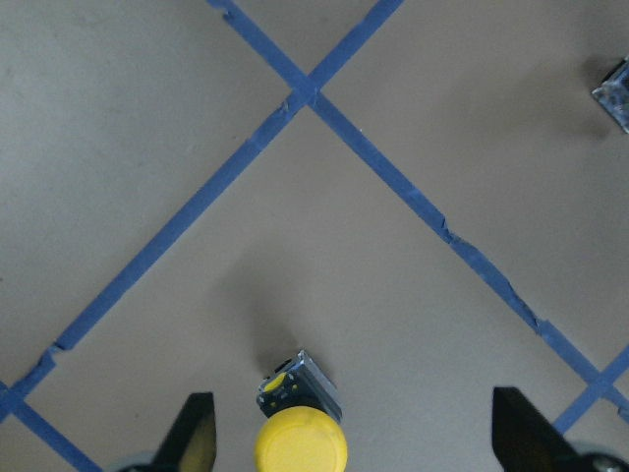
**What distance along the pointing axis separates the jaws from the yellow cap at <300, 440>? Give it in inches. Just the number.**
0.8

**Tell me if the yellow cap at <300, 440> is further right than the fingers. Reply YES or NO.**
NO

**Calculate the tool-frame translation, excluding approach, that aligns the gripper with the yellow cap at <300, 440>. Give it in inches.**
left 0.7, then down 1.0

